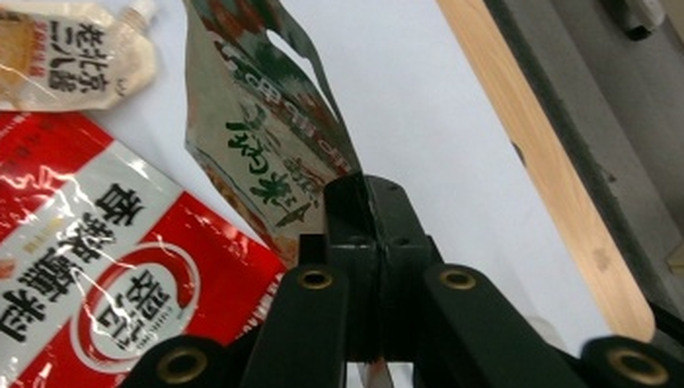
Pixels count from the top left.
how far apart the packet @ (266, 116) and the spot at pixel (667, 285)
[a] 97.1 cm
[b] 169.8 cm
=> b
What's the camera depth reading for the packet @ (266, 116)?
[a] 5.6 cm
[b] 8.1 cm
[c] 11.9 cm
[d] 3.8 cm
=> c
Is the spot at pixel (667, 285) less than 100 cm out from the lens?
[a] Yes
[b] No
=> b
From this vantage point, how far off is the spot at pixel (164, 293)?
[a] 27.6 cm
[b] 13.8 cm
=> a
